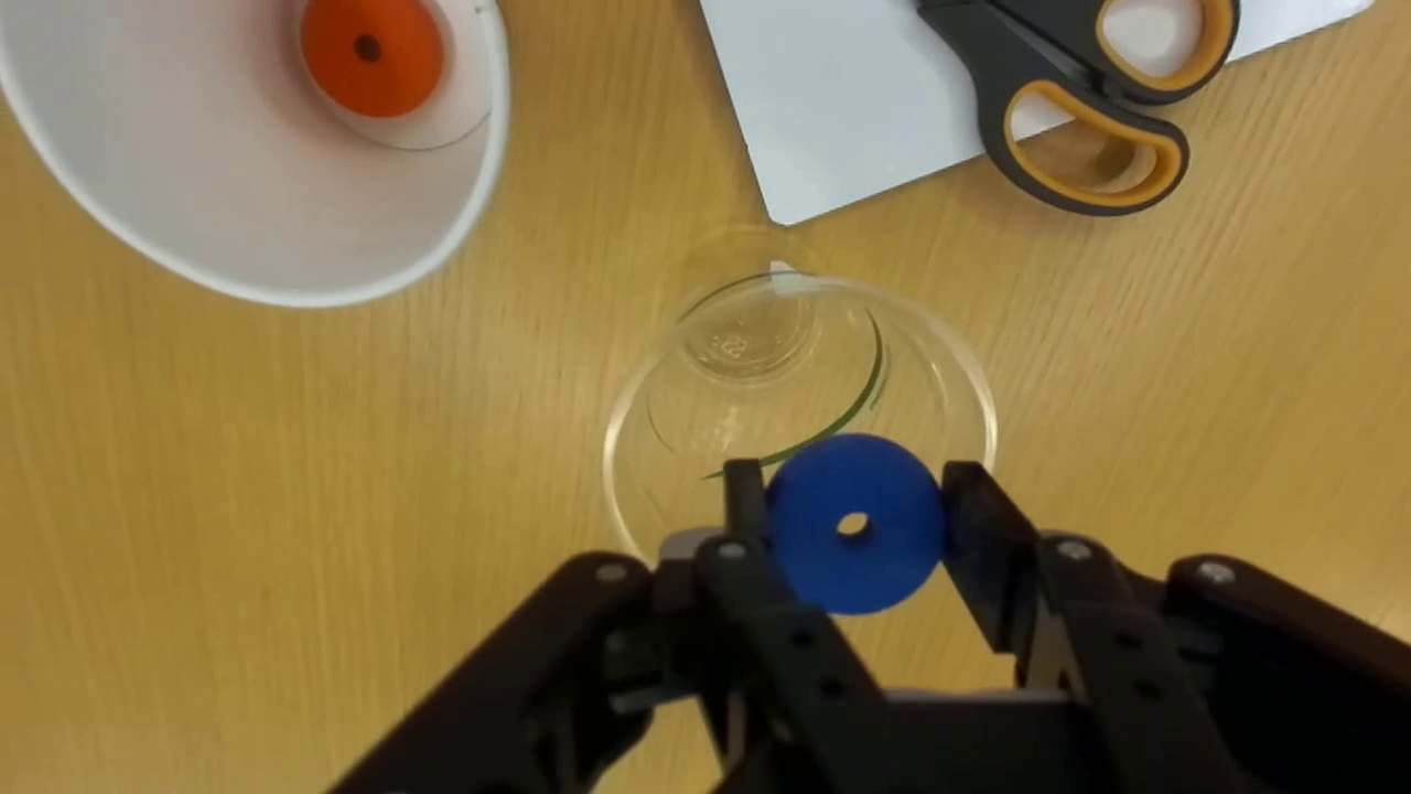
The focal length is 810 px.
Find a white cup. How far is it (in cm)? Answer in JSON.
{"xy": [189, 133], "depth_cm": 17.6}
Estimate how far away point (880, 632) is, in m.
0.352
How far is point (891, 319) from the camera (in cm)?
28.9
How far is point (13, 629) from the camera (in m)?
0.324
